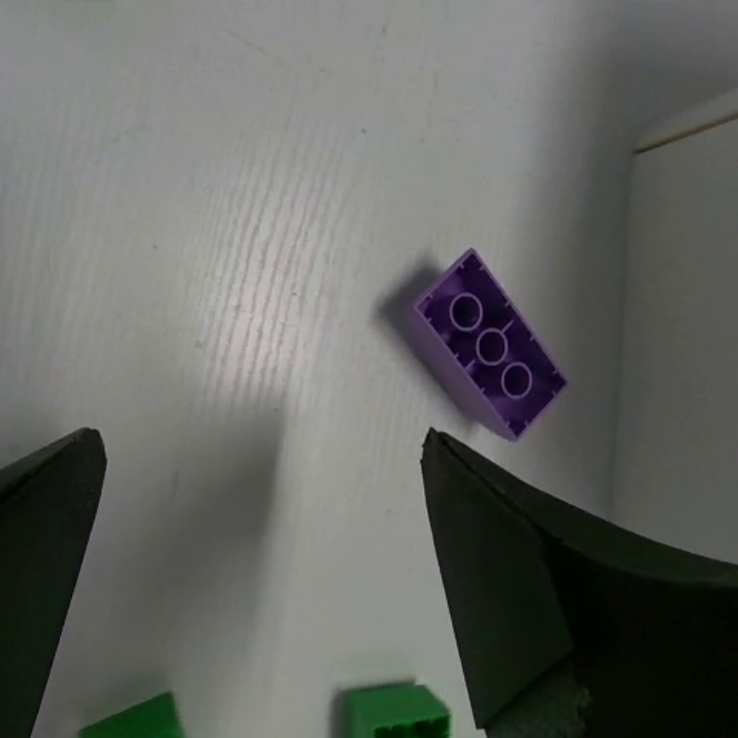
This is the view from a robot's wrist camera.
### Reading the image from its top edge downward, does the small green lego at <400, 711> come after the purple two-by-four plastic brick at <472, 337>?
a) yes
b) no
a) yes

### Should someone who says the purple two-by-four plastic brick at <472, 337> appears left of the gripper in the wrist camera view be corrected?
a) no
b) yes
b) yes

